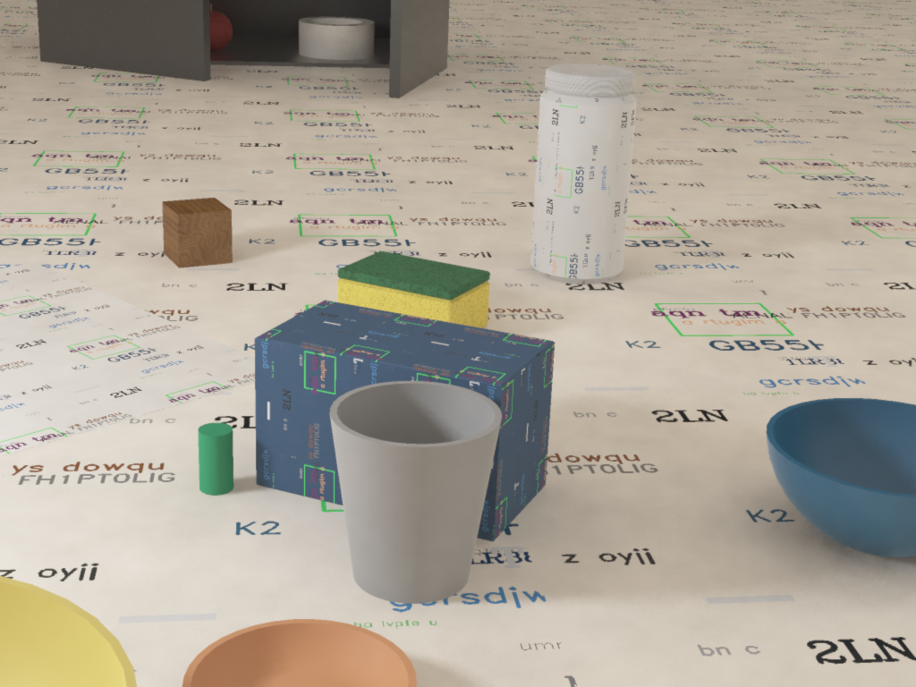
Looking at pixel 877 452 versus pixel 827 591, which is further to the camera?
pixel 877 452

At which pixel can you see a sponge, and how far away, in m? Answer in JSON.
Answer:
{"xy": [417, 288], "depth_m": 0.886}

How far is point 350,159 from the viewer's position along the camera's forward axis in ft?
4.619

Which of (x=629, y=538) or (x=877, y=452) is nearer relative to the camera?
(x=629, y=538)

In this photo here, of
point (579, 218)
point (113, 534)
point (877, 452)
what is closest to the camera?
point (113, 534)

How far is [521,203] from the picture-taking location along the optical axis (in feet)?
4.139

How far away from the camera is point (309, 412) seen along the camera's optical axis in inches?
26.16

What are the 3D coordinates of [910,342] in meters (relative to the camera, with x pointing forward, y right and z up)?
(0.937, 0.304, 0.001)

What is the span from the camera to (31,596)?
470 mm

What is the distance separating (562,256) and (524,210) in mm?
222

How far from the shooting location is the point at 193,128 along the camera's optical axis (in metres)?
1.527

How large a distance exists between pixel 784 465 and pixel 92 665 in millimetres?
330

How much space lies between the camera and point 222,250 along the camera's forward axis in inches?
41.07

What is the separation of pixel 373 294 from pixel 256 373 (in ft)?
0.790

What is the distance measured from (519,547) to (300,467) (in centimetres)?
11.6

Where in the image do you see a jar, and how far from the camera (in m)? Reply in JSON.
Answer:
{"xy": [583, 173], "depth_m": 0.999}

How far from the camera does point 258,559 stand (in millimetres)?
620

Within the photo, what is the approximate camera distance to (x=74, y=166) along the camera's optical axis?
1.331m

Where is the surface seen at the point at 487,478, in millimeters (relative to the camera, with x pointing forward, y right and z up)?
(587, 13, -57)
